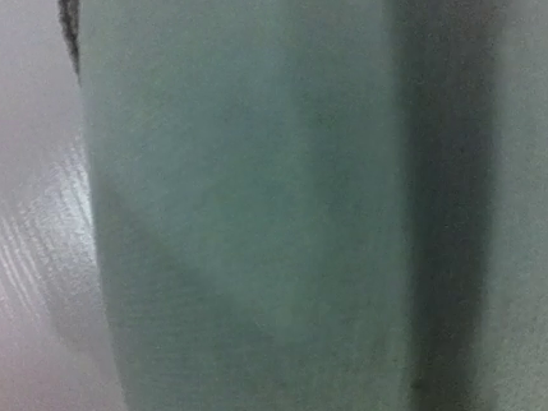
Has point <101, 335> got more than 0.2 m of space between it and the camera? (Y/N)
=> N
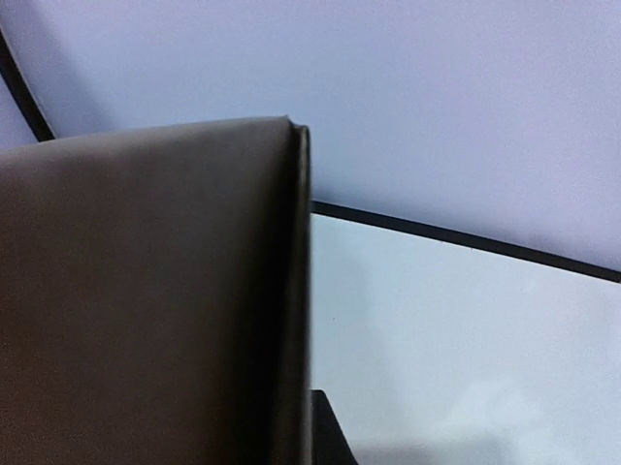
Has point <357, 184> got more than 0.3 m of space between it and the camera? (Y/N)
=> Y
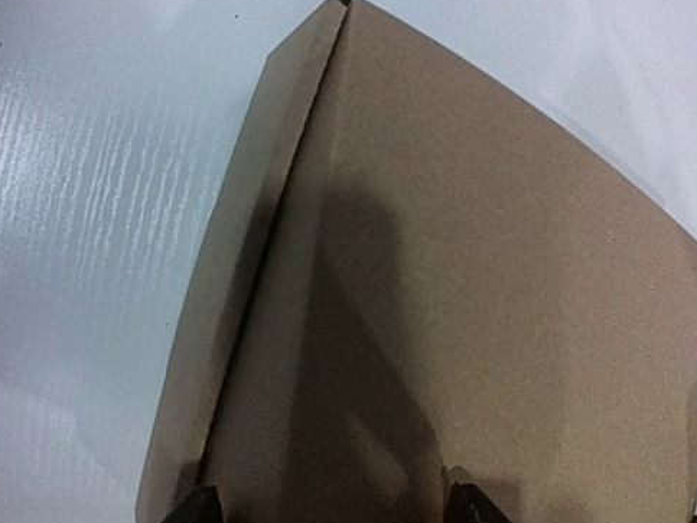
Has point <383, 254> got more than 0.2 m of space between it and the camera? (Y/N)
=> N
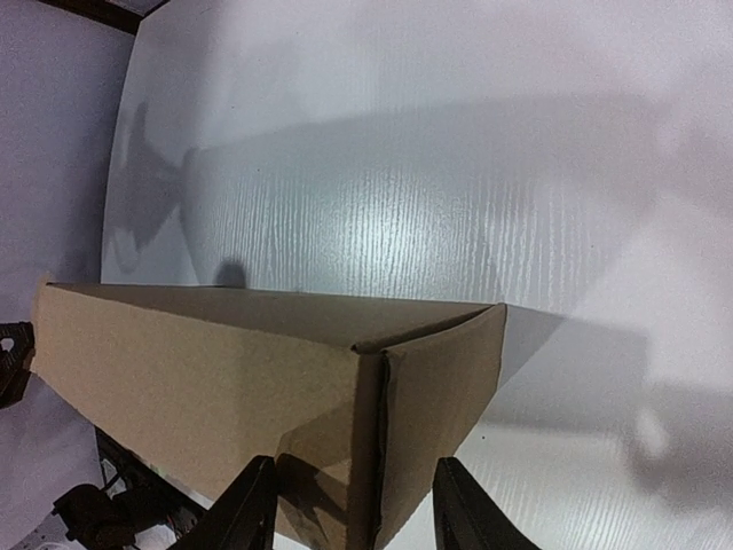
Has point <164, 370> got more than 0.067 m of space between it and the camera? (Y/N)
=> Y
